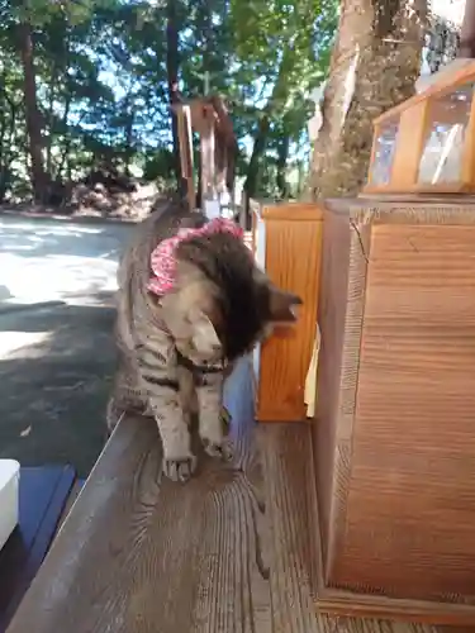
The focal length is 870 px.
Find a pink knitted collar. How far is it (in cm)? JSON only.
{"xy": [169, 252], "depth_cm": 103.9}
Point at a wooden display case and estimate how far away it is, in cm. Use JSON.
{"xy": [298, 276], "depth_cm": 111.7}
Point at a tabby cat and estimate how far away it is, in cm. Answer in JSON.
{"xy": [186, 325], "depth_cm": 102.9}
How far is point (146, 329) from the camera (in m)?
1.075
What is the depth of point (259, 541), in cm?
90.5
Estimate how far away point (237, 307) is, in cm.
101.2
